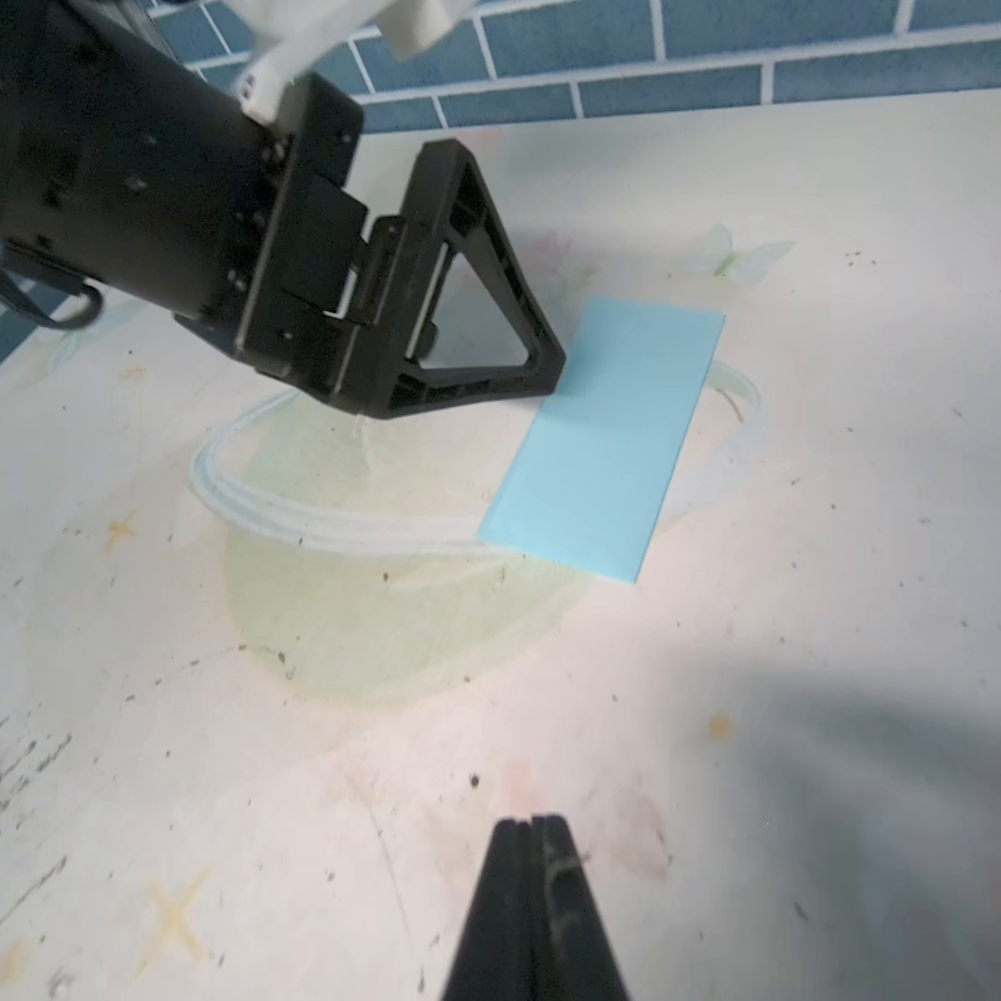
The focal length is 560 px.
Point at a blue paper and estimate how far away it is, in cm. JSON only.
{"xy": [578, 498], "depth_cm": 21.3}
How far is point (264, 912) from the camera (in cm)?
17.2
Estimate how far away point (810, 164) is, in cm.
26.8
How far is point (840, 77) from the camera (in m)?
0.306
